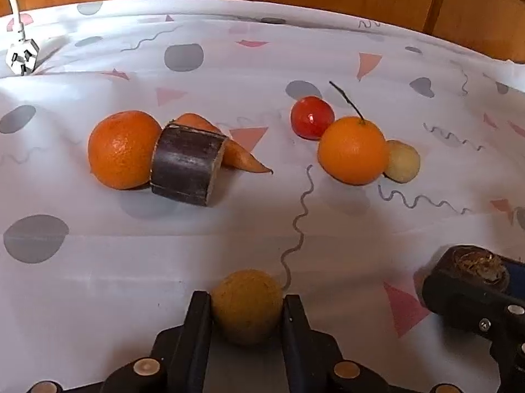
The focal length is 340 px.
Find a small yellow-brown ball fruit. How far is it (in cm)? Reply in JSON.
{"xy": [245, 312], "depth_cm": 10.7}
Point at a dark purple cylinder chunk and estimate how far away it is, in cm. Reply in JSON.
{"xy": [187, 171], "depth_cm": 13.9}
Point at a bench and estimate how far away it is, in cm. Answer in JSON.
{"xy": [356, 61], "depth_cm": 26.8}
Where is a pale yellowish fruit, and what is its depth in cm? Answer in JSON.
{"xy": [402, 160], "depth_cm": 18.3}
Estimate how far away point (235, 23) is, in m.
0.325
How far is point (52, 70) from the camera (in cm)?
23.1
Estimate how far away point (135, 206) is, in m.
0.153
